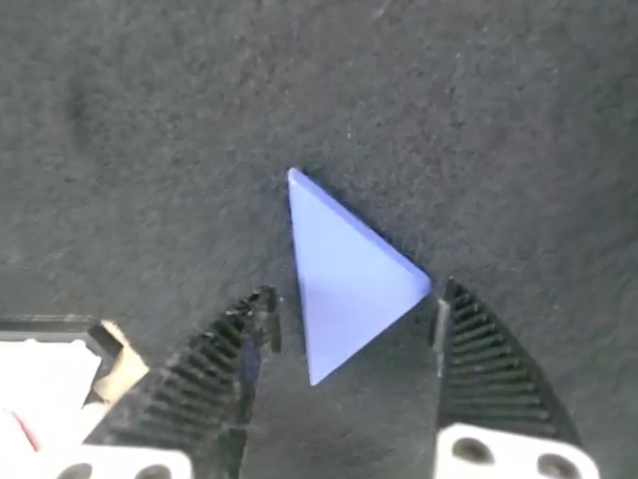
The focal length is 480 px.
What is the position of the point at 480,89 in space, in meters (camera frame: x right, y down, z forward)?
(0.036, -0.033, 0.106)

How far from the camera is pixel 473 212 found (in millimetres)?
121

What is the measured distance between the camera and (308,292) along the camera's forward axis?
0.430 feet

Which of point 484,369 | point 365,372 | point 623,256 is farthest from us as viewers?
point 365,372

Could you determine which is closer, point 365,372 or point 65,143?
point 65,143

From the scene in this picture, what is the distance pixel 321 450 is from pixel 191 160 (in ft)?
0.369

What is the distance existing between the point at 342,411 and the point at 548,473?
0.297 feet

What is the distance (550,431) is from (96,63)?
0.384 ft

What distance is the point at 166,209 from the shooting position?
0.123 m

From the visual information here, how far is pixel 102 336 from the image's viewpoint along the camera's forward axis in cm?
14.5

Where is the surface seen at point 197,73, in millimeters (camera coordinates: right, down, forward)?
(-27, -37, 106)

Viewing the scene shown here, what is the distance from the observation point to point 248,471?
17.9cm

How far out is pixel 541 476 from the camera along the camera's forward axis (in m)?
0.073

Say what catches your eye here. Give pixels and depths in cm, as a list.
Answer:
- blue triangle (343, 258): 12.6 cm

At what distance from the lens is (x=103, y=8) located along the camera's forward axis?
3.95 inches

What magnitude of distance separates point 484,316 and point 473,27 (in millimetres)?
64

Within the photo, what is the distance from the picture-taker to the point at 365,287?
130 mm
